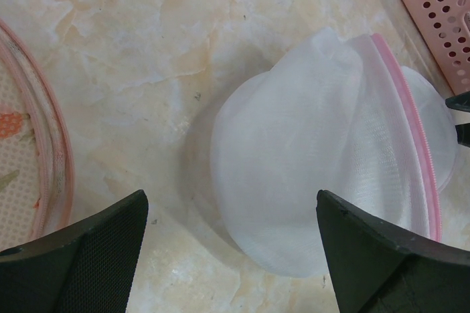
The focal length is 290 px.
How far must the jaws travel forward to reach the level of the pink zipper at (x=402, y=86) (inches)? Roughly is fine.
2 in or so.

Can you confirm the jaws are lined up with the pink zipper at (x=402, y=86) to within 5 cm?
no

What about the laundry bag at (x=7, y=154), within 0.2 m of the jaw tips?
yes

